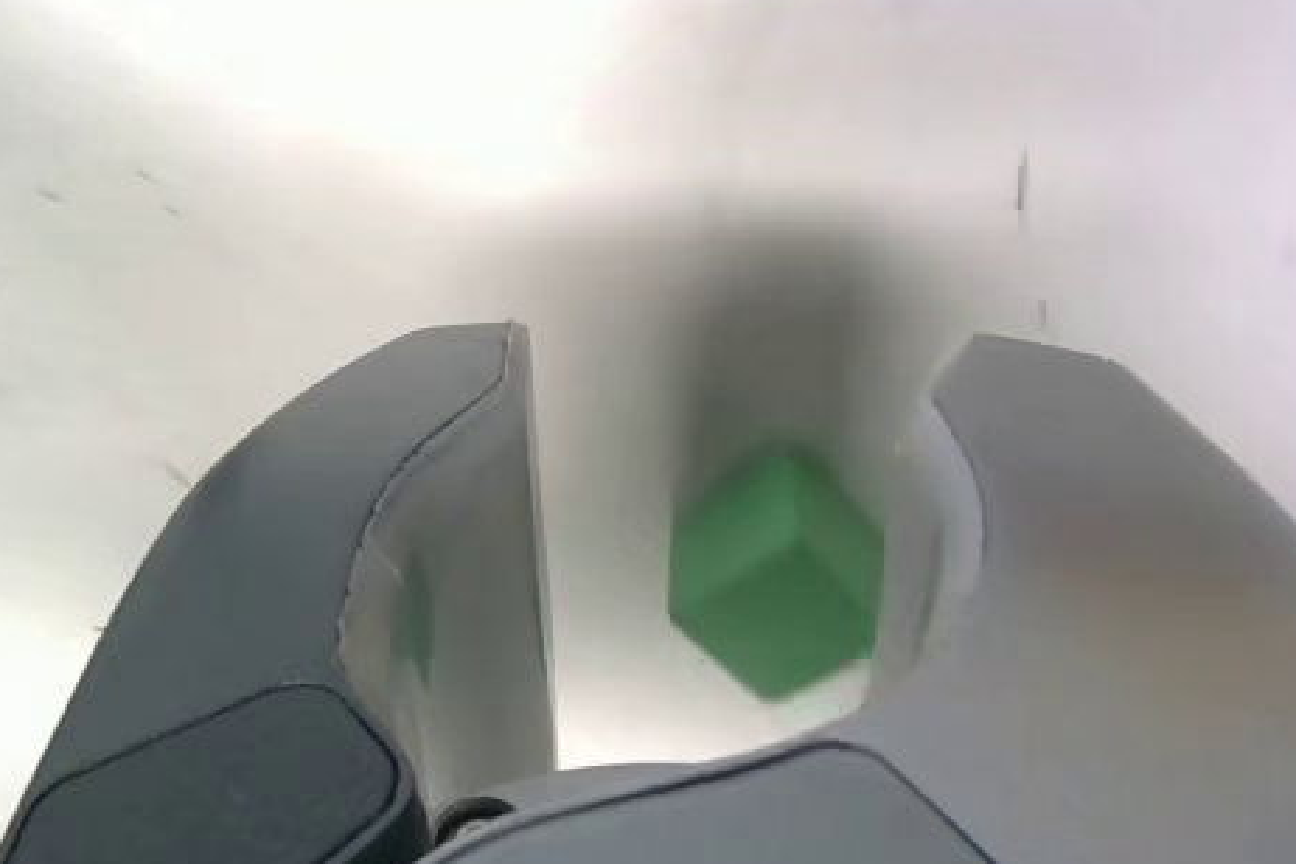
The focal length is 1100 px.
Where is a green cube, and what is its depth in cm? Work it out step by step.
Location: (778, 554)
Endpoints: (706, 491), (844, 660)
Size in the image = √((844 - 706)² + (660 - 491)²) = 218 px
Physical size ≈ 5.4 cm
Distance = focal length · physical size / size in the image = 1100 · 5.4 / 218 = 27.2 cm
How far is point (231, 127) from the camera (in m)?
0.250
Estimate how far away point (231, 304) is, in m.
0.277
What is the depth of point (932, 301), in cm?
24.8
